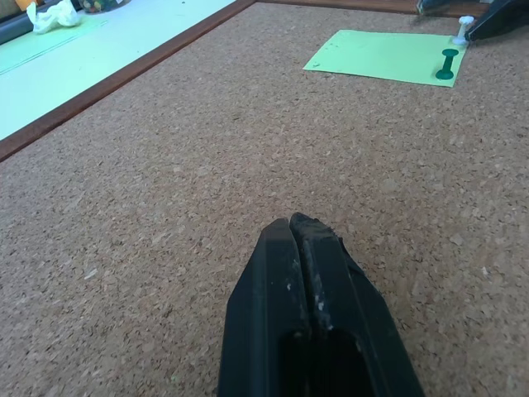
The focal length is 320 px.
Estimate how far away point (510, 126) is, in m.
0.125
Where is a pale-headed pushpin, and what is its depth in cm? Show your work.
Position in the image: (445, 74)
Opposite edges: (443, 80), (450, 49)
Size in the image = √((450 - 443)² + (80 - 49)²) = 32 px
Real size ≈ 1.4 cm
Distance from the camera = focal length × real size / size in the image = 320 × 1.4 / 32 = 14.0 cm
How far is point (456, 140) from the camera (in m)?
0.124
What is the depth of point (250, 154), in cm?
13.9
